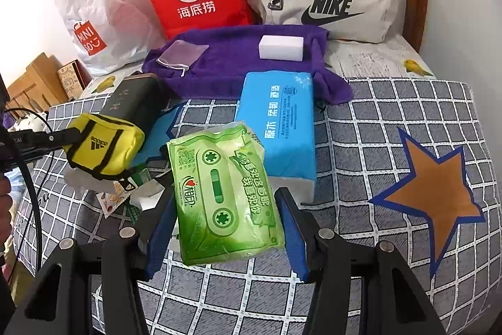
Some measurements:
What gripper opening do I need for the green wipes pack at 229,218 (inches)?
1.8
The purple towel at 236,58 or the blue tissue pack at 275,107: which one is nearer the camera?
blue tissue pack
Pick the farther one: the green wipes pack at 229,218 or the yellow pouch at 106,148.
yellow pouch
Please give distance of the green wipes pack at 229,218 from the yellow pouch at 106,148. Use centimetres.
18.8
